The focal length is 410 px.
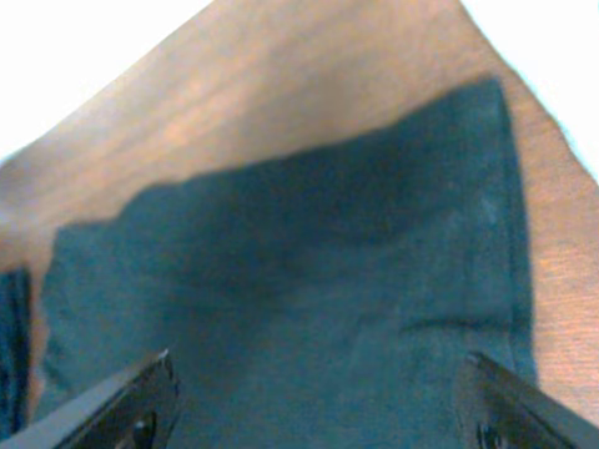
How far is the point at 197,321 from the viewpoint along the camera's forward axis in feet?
1.178

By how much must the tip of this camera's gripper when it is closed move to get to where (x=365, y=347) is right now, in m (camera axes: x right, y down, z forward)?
(0.039, 0.045, 0.165)

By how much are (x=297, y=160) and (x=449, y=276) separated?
0.472 ft

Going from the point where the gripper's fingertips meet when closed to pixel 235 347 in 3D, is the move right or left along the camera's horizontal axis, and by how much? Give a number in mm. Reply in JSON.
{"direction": "left", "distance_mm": 55}

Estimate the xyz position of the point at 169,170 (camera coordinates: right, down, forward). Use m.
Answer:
(-0.131, -0.055, 0.414)

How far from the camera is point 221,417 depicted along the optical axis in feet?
1.075

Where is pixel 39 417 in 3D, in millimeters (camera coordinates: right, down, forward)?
(-327, 243, 519)

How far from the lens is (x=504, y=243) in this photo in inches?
8.51

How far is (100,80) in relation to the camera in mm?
530

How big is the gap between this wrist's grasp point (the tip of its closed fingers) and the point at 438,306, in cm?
16.0

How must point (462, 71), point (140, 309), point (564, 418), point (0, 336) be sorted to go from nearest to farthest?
point (564, 418) → point (462, 71) → point (140, 309) → point (0, 336)

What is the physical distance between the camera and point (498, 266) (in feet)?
0.711

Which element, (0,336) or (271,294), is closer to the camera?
(271,294)

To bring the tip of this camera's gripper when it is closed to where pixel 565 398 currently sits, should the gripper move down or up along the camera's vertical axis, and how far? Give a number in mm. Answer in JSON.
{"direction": "down", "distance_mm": 50}

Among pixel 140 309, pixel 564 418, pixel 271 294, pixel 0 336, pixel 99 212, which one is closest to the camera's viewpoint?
pixel 564 418

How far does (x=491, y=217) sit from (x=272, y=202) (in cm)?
16.4

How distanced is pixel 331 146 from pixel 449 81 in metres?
0.091

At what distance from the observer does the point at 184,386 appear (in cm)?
36.0

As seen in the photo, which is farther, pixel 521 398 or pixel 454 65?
pixel 454 65

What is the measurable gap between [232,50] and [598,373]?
0.363 metres

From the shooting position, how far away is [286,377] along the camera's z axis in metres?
0.294

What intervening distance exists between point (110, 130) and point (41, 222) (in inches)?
7.76

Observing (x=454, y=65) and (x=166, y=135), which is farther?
(x=166, y=135)

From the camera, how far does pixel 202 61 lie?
1.321 ft

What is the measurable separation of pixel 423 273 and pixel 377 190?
63 mm

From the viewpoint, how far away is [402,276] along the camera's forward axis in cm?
25.0

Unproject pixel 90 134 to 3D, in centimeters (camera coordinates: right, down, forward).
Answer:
(-26.9, -11.7, 52.9)
